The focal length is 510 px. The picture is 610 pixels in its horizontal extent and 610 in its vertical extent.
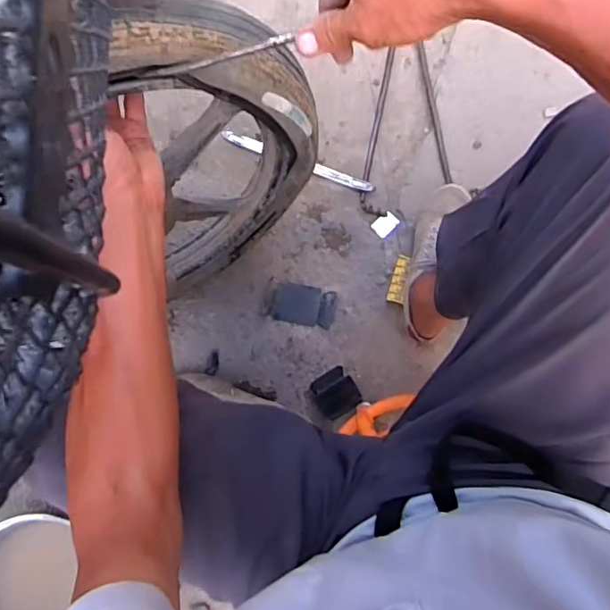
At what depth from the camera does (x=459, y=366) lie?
0.541 meters

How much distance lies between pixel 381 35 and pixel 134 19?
20.1 cm

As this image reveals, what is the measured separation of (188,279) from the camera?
84.7cm

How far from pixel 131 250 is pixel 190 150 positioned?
20.9cm

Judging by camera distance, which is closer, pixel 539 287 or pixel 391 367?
pixel 539 287

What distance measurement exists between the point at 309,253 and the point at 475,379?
1.460 ft

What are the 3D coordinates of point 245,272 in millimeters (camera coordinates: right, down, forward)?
(-105, -57, 893)

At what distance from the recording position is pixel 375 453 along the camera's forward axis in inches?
22.66

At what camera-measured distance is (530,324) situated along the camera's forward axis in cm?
48.0

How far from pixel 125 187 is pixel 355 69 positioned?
2.054 ft

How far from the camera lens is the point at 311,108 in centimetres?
60.5

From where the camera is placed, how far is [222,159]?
0.916m

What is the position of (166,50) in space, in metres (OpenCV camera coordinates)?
(-0.114, -0.210, 0.418)

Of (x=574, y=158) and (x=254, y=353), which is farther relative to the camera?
(x=254, y=353)

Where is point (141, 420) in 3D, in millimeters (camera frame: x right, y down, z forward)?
(-130, 92, 404)

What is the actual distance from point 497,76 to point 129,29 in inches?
27.84

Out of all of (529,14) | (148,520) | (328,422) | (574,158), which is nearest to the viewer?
(529,14)

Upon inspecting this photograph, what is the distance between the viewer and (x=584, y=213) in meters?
0.431

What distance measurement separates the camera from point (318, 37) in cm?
37.5

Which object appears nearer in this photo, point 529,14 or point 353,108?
point 529,14

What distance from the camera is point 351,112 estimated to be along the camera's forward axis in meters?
0.895

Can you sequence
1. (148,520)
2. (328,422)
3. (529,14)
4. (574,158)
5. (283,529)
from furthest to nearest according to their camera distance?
(328,422)
(283,529)
(574,158)
(148,520)
(529,14)

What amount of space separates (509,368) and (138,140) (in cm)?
41.5
